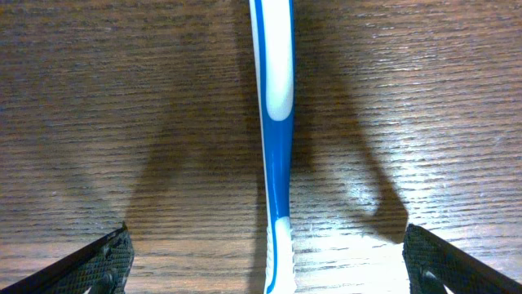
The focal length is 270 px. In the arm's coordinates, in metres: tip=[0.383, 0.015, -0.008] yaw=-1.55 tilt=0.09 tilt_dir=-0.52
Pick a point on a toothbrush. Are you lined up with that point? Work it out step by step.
Toothbrush: pixel (271, 11)
Going straight down, the gripper lands at: (257, 236)
Offset right in the image ≈ 0.003 m
Offset up in the image ≈ 0.074 m
Image right, in the arm's axes = (cos(yaw), sin(yaw)) = (cos(-1.55), sin(-1.55)) = (0.021, -1.000)
Image up, in the arm's axes = (-sin(yaw), cos(yaw)) = (1.000, 0.021)
Move = offset right × image right + offset up × image up = 0.003 × (0.021, -1.000) + 0.074 × (1.000, 0.021) = (0.074, -0.001) m
Goal = tip + move = (0.383, 0.015) + (0.074, -0.001) = (0.457, 0.014) m
Length of the move = √(0.074² + (-0.001)²) = 0.074 m
Lined up (within 0.02 m)? 0.074 ≥ 0.02, so no
